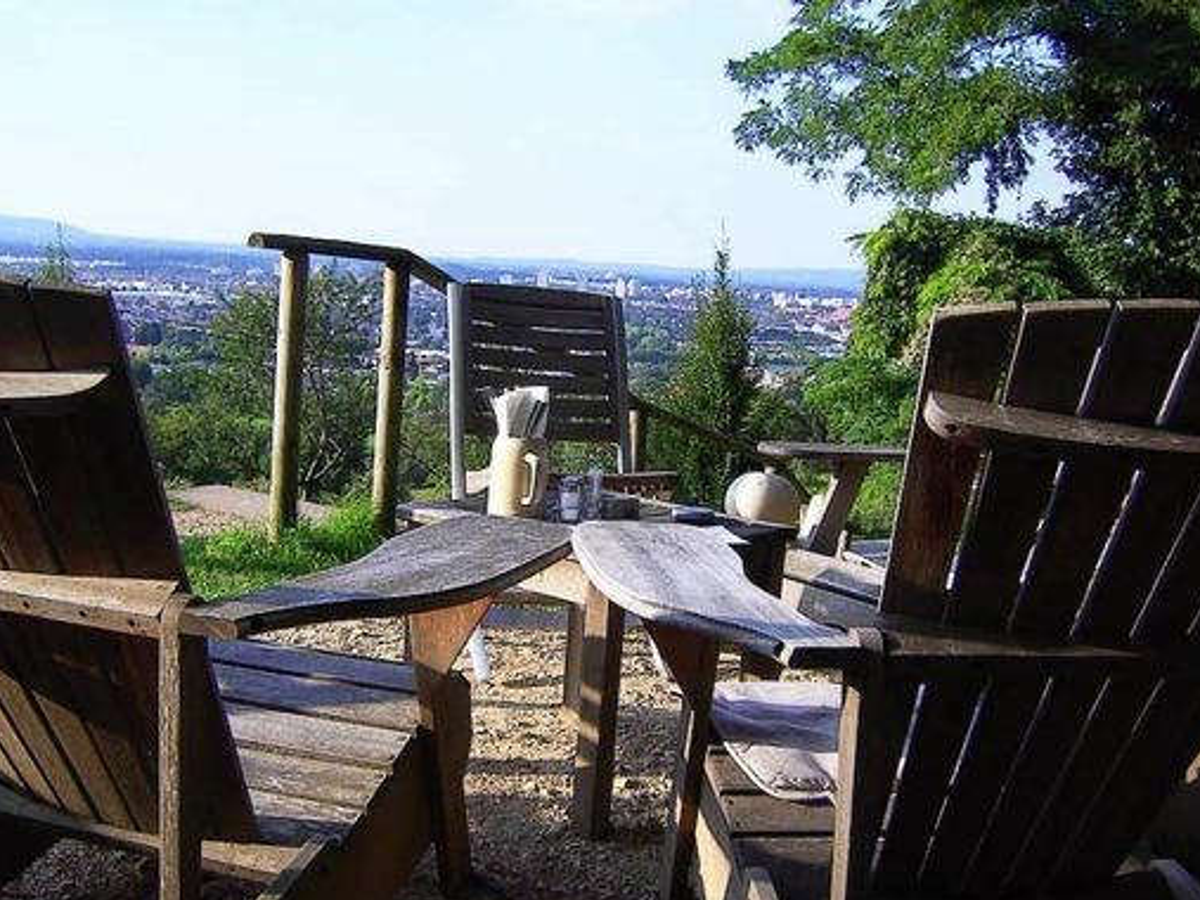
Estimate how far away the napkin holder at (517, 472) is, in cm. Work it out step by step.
Edges: (517, 437), (517, 517)
Physical size ≈ 16.7 cm
Size in pixels = 517 − 437 = 80 px
Focal length ≈ 1220 px
Depth = focal length × physical size / size in pixels = 1220 × 16.7 / 80 = 254.7 cm
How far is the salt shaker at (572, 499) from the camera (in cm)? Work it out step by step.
Edges: (571, 475), (571, 522)
Physical size ≈ 10.4 cm
Size in pixels = 522 − 475 = 47 px
Depth = focal length × physical size / size in pixels = 1220 × 10.4 / 47 = 270.0 cm
